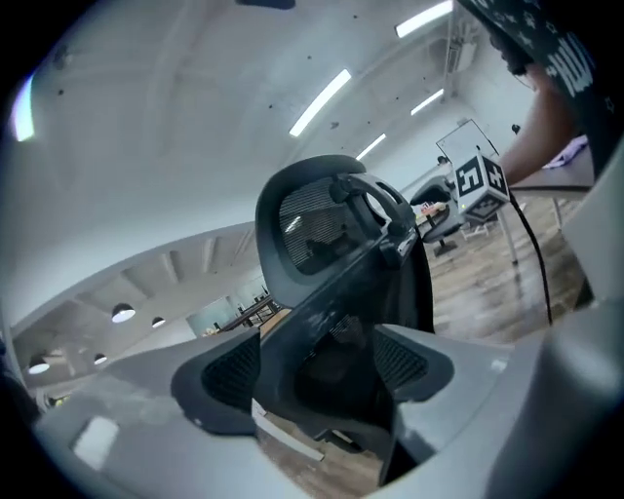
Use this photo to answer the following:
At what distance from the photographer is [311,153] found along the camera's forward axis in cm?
272.2

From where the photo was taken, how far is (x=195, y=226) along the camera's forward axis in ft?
5.298

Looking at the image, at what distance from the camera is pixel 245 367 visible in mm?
60

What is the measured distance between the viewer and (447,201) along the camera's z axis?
0.240 meters

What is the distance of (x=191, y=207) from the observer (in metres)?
1.648

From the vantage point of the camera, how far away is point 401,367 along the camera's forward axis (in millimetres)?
53
